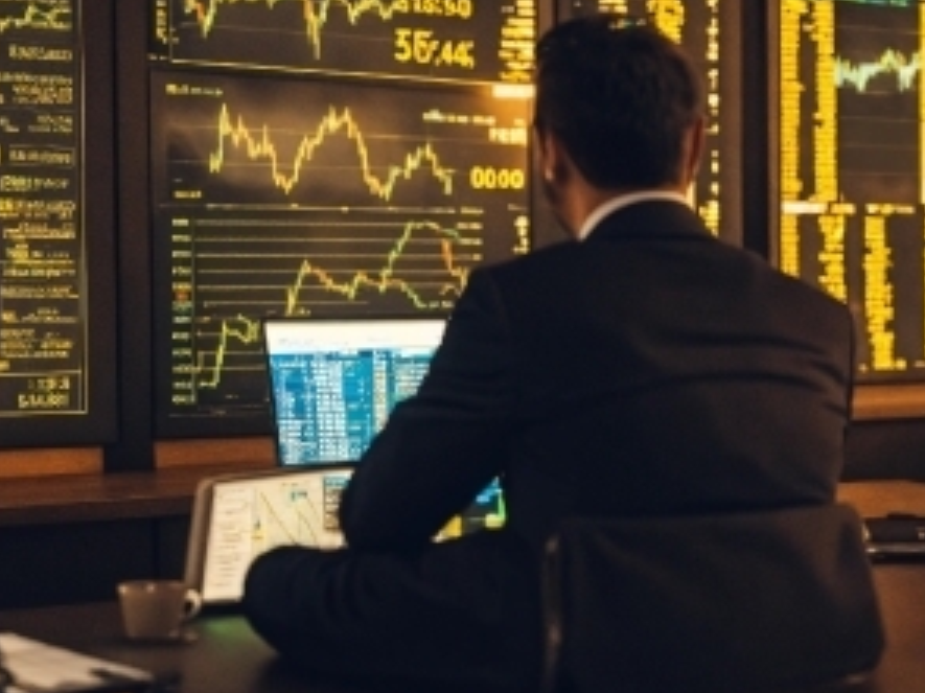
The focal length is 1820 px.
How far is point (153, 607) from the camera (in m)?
2.021
